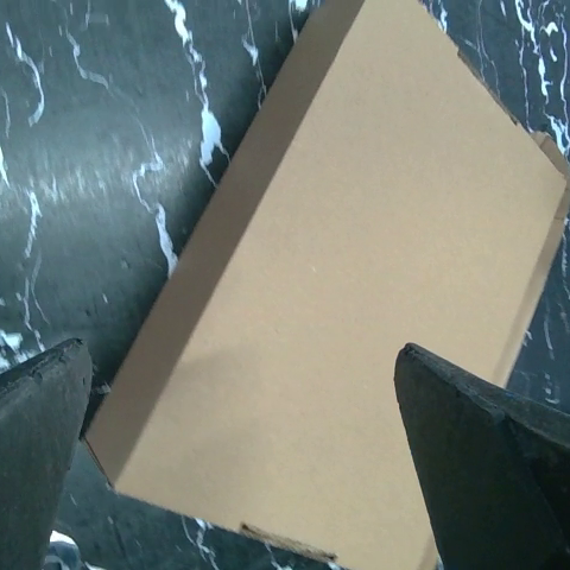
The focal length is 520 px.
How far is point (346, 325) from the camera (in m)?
0.24
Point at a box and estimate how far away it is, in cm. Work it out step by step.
Position in the image: (375, 240)
Endpoints: (246, 532), (444, 36)
Size in the image = √((444 - 246)² + (532 - 36)²) = 534 px
Real size ≈ 25.6 cm
Depth = focal length × real size / size in the image = 520 × 25.6 / 534 = 24.9 cm
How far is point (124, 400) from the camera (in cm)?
22.3
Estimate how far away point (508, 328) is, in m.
0.30
